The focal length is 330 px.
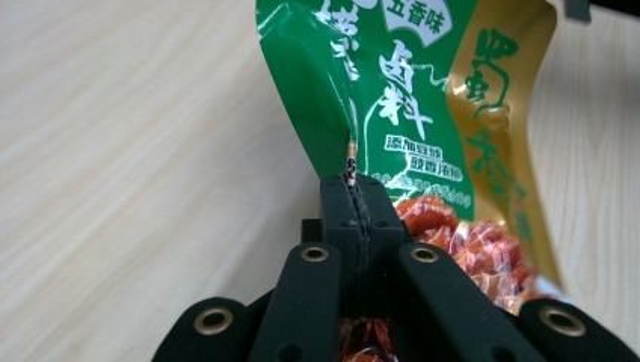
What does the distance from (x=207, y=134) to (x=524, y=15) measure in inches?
7.06

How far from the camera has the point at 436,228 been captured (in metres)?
0.11

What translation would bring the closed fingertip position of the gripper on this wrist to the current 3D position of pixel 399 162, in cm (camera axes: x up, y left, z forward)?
(1.5, -2.1, 1.5)

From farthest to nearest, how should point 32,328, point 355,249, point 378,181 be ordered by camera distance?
point 32,328 → point 378,181 → point 355,249

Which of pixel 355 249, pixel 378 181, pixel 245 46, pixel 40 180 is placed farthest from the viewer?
pixel 245 46

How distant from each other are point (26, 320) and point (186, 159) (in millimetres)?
94

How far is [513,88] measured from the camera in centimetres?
17.4

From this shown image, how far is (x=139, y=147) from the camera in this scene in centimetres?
18.0

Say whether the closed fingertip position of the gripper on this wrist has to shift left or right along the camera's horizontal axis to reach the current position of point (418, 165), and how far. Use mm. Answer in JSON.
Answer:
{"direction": "right", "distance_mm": 30}

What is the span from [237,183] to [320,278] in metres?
0.12

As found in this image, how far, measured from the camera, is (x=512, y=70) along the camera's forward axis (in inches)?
6.78

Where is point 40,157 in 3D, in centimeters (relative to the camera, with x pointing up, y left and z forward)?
(1.3, 14.8, 17.1)

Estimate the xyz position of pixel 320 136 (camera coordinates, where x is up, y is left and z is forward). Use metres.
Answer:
(0.017, 0.000, 0.121)

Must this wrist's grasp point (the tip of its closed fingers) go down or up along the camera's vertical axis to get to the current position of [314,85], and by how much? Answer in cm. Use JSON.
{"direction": "up", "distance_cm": 4.0}

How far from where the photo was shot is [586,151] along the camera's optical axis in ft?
0.67

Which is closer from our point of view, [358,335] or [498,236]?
[358,335]

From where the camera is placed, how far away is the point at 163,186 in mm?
168

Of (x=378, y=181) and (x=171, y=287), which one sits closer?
(x=378, y=181)

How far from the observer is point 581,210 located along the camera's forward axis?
0.18 metres

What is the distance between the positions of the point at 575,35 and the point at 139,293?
36.8 centimetres

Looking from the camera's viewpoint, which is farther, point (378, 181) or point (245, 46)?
point (245, 46)

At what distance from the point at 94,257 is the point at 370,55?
0.493 ft

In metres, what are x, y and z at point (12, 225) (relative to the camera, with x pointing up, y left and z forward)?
(-0.020, 0.142, 0.151)

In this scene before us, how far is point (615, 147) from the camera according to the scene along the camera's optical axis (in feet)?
0.68

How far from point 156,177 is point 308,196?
3.15 inches

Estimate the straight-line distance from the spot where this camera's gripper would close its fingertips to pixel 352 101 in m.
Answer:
0.04

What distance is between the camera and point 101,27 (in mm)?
236
